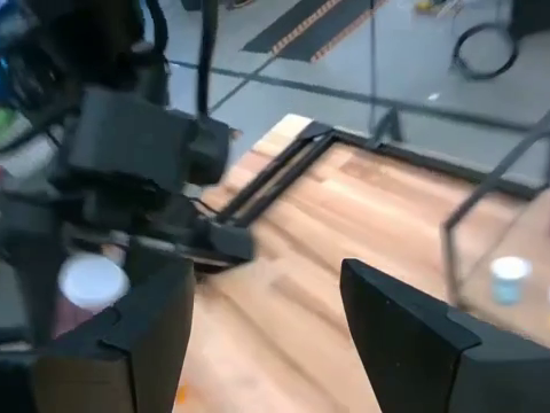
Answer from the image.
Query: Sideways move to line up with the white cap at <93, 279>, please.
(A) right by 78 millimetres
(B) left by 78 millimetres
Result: B
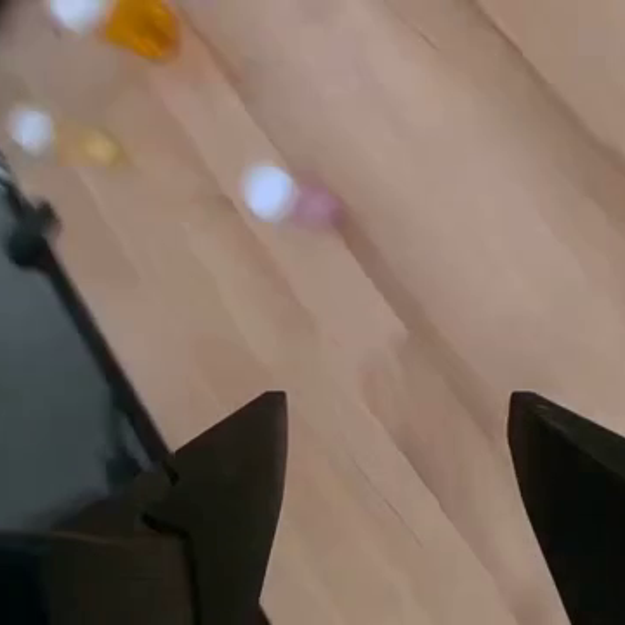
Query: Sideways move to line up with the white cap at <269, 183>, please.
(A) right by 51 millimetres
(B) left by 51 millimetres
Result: B
